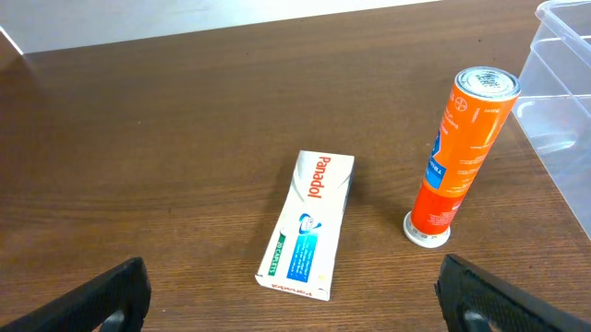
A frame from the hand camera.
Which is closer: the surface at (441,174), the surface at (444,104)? I'd say the surface at (441,174).
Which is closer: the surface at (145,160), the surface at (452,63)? I'd say the surface at (145,160).
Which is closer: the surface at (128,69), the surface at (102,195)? I'd say the surface at (102,195).
